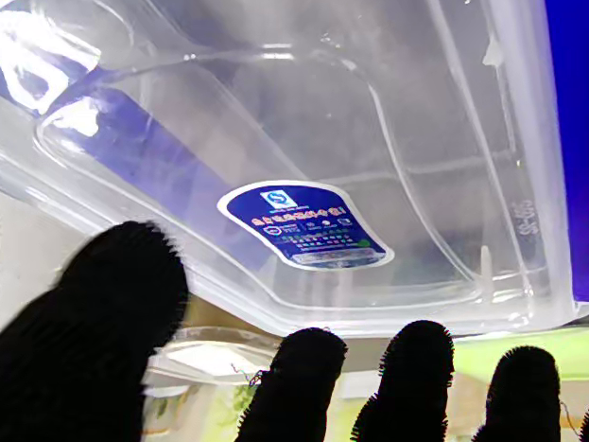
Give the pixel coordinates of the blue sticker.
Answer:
(303, 223)

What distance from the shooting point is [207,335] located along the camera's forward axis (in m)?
0.392

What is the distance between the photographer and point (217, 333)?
386 mm

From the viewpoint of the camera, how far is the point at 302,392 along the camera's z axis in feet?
0.375

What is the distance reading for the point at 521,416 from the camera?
0.362 ft

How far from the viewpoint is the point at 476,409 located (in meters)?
0.513
